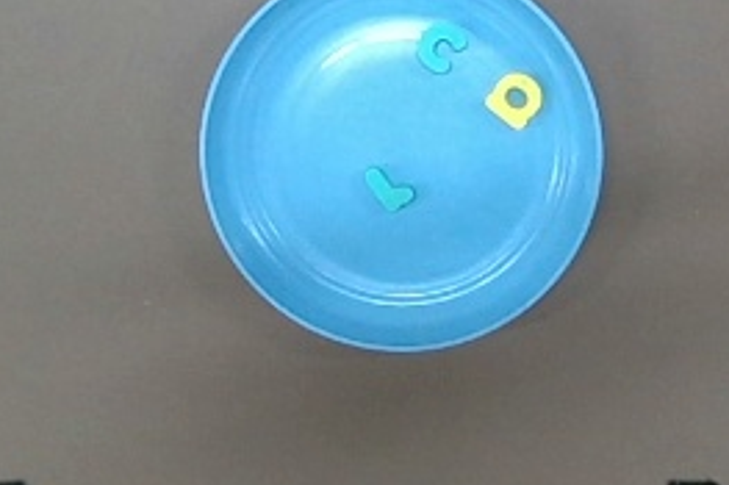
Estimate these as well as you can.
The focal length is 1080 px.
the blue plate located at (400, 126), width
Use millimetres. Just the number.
197

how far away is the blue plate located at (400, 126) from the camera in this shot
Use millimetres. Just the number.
545

